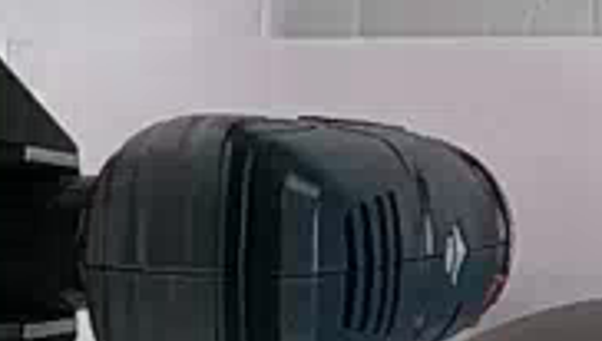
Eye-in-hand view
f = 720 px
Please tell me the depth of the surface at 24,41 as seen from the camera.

Its depth is about 38.1cm.

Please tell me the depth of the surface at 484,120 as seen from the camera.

Its depth is about 32.4cm.

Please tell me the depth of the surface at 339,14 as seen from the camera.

Its depth is about 92.0cm.

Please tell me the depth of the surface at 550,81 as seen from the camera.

Its depth is about 31.8cm.

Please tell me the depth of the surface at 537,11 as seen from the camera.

Its depth is about 88.3cm.

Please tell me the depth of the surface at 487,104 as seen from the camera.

Its depth is about 32.3cm.

